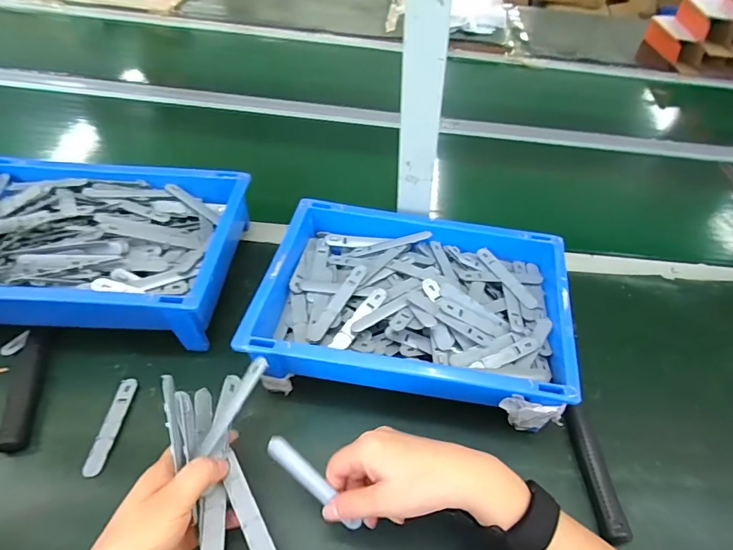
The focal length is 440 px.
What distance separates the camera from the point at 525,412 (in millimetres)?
385

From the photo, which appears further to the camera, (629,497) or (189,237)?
(189,237)

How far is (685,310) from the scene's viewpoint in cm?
50.7

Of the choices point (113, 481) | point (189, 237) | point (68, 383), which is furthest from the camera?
point (189, 237)

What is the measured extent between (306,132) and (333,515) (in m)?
1.781

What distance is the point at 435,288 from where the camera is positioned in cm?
44.2

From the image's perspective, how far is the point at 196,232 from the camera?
545 mm

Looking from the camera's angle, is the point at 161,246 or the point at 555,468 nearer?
the point at 555,468

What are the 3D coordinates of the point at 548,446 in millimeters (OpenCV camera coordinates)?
(183, 172, 410)

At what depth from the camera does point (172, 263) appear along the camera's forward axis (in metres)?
0.491

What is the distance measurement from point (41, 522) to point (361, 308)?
32.0cm

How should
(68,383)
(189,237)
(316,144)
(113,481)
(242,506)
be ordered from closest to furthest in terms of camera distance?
(242,506) → (113,481) → (68,383) → (189,237) → (316,144)

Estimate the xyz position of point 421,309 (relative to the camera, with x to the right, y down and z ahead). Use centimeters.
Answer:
(5.7, 3.5, 43.2)

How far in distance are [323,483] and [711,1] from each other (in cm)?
154.4

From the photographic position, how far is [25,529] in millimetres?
378

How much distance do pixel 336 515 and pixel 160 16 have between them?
129.4cm

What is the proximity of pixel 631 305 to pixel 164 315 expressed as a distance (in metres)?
0.543

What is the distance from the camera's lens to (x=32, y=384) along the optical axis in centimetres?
46.4

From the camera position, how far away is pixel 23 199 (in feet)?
1.812

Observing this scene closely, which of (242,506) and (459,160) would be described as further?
(459,160)

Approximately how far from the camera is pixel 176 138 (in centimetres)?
190.4

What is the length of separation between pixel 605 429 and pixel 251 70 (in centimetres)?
204.3

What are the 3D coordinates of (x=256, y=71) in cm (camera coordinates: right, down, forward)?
(-46.0, -87.2, 203.2)
